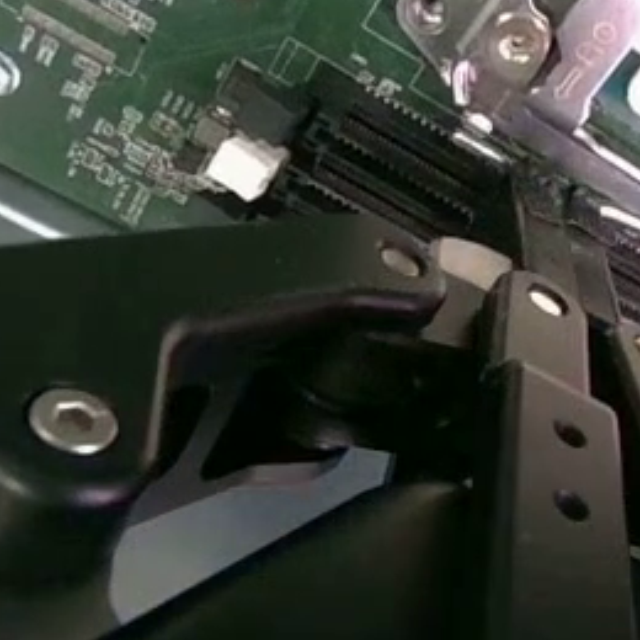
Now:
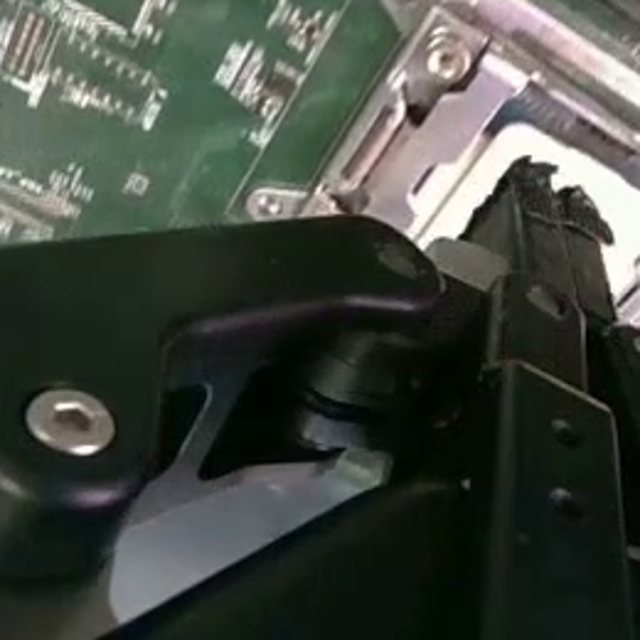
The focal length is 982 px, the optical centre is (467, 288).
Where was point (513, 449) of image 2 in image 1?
on the gripper
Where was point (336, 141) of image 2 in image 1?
out of view
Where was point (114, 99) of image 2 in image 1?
out of view
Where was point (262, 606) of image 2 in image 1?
on the gripper
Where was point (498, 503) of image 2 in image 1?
on the gripper
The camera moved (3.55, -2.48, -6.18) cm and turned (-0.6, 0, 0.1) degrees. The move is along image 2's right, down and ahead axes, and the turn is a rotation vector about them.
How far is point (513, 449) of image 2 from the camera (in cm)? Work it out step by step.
In image 1: it moves with the camera, so can't triangulate
Depth by eye: about 8.5 cm
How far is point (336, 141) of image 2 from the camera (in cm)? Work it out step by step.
In image 1: out of view, so can't triangulate
Depth by eye: about 19.4 cm
